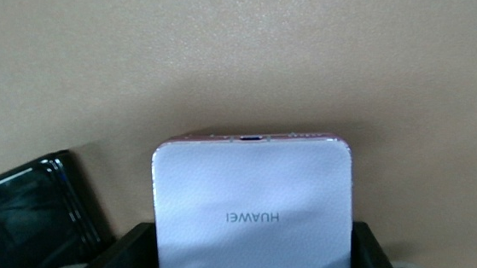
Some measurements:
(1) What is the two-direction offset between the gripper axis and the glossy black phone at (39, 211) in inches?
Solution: left by 3.1 inches, then up by 1.0 inches
